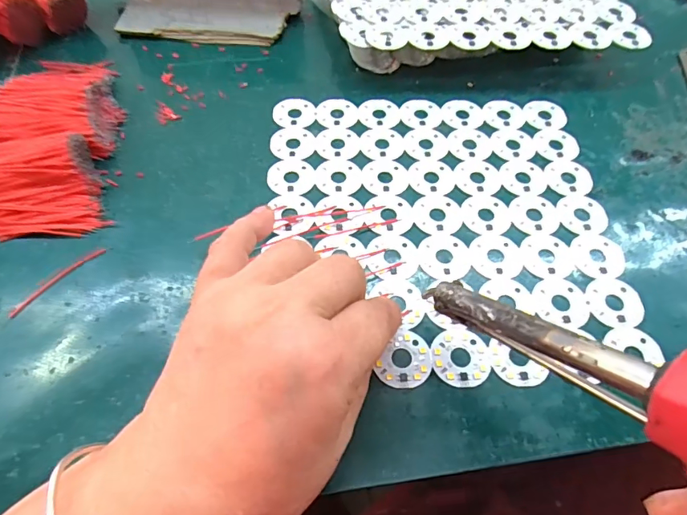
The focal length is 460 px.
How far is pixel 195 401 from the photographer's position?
16.6cm

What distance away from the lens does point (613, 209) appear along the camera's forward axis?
0.291m

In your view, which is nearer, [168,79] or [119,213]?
[119,213]

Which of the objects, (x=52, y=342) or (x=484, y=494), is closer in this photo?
(x=52, y=342)

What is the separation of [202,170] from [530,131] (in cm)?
23.2

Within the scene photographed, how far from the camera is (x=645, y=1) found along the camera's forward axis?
0.443 metres

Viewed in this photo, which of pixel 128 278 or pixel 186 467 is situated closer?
pixel 186 467

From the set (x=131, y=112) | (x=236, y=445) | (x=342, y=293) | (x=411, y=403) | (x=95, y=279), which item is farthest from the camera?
(x=131, y=112)

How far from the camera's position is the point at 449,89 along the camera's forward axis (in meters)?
0.353

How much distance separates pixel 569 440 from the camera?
217 mm

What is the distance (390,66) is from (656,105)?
205 mm

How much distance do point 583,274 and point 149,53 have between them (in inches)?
14.00

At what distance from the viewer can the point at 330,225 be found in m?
0.278

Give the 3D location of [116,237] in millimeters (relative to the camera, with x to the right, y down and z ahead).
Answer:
(-134, -12, 270)

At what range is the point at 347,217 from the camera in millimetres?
282

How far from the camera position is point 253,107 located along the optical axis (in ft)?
1.095

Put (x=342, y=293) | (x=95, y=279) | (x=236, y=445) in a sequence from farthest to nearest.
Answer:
(x=95, y=279), (x=342, y=293), (x=236, y=445)

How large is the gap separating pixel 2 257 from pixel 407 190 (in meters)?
0.245

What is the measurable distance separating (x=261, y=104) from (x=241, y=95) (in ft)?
0.062

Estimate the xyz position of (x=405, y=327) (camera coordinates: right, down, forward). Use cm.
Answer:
(3.3, 3.8, 24.5)

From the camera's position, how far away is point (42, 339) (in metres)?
0.236

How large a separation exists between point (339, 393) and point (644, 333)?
0.186 metres

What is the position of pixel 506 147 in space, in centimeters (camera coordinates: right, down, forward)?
(11.4, -7.7, 31.8)
